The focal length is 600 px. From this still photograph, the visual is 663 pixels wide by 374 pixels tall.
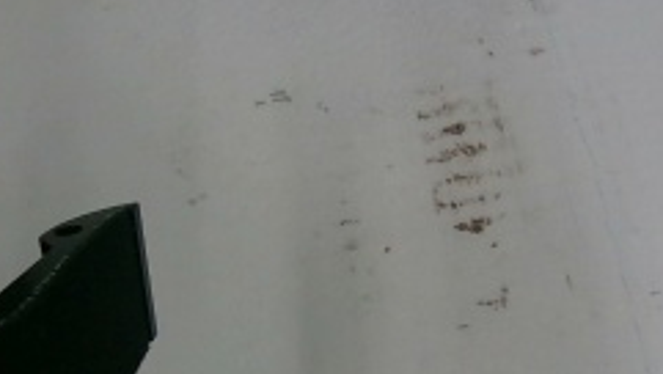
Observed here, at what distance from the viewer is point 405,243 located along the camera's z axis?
0.255 metres

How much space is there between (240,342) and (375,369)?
0.180 feet

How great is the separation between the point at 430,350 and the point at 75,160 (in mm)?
168

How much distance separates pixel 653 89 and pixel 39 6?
0.292 m

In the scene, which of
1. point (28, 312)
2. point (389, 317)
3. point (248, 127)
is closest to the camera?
point (28, 312)

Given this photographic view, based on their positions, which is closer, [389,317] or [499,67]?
[389,317]

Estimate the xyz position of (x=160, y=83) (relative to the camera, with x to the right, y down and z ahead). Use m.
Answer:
(-0.075, -0.046, 0.271)

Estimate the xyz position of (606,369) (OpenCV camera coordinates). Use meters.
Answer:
(0.115, 0.077, 0.243)

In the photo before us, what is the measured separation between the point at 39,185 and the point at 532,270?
21.1 cm

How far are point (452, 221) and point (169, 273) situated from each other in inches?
4.75

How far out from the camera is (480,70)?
280mm

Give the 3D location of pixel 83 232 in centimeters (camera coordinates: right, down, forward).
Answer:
(-3.5, 0.6, 8.6)

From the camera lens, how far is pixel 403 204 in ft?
0.852

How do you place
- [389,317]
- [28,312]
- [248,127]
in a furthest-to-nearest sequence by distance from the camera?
[248,127] → [389,317] → [28,312]

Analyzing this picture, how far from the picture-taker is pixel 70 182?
256mm

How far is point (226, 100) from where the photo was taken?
0.885 feet

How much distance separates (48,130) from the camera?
262 mm

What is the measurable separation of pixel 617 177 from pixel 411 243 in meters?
0.103

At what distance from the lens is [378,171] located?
0.864ft

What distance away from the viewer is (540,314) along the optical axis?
0.248 metres

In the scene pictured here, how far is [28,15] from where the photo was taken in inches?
10.95

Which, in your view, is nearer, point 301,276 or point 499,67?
point 301,276

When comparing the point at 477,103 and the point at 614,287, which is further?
the point at 477,103
